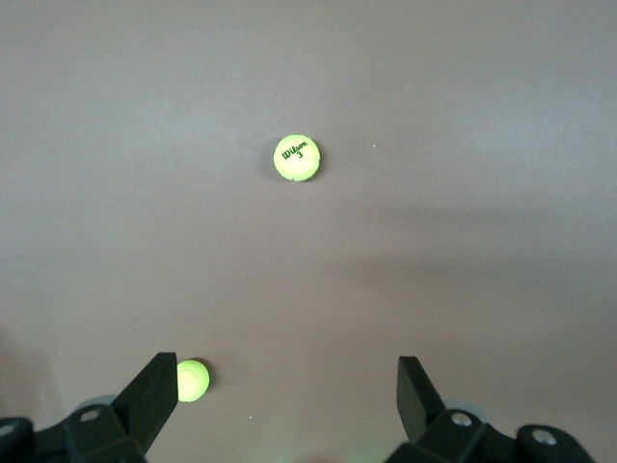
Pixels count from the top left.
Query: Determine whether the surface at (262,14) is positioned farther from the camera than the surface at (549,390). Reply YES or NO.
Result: NO
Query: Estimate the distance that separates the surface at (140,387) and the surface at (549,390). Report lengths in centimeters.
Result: Approximately 75.7 centimetres
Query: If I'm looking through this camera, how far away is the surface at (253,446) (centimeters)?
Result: Approximately 69.9 centimetres
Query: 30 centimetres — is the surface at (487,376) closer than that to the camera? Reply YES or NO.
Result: NO
